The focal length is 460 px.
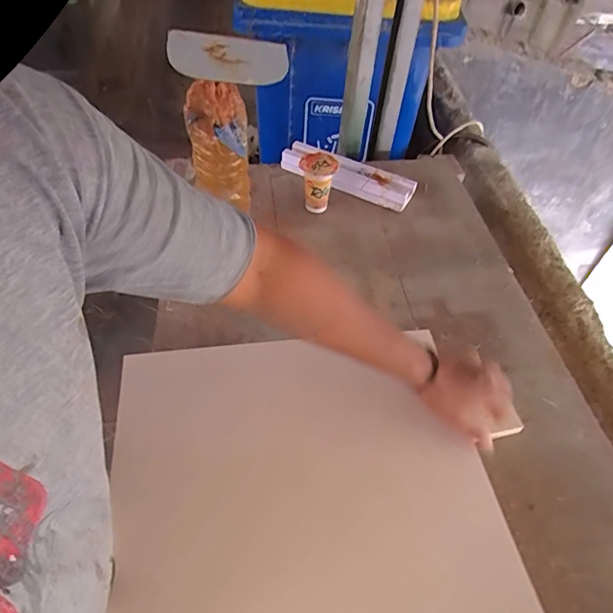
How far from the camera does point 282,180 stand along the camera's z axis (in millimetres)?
965

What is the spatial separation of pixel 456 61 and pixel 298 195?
1689mm

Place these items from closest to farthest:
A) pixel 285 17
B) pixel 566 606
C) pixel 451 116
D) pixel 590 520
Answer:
pixel 566 606
pixel 590 520
pixel 285 17
pixel 451 116

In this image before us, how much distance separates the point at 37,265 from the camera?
246 mm

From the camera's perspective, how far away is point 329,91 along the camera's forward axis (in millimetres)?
1289

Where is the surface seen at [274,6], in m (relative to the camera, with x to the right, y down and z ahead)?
(-0.077, -0.718, 1.111)

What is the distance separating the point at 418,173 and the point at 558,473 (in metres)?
0.651

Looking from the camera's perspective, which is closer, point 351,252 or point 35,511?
point 35,511

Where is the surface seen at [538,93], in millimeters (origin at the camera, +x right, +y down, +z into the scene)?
(1225, -1125, 2453)

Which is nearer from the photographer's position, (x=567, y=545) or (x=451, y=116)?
(x=567, y=545)

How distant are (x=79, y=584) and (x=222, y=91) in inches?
21.23

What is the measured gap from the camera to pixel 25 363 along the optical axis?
0.235 meters

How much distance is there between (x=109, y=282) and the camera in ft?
1.111

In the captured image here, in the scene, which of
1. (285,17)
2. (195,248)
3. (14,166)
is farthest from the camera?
(285,17)

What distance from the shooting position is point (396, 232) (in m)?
0.878

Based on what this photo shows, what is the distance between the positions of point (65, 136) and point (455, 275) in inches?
26.52

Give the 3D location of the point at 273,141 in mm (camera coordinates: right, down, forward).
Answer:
(-104, -520, 1463)

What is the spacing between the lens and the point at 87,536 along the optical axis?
343mm

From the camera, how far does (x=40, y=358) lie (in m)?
0.245

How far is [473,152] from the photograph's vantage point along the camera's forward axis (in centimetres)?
143.2

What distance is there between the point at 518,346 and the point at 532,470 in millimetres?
190

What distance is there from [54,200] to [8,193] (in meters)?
0.023

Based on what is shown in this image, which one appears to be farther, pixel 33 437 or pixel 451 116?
pixel 451 116
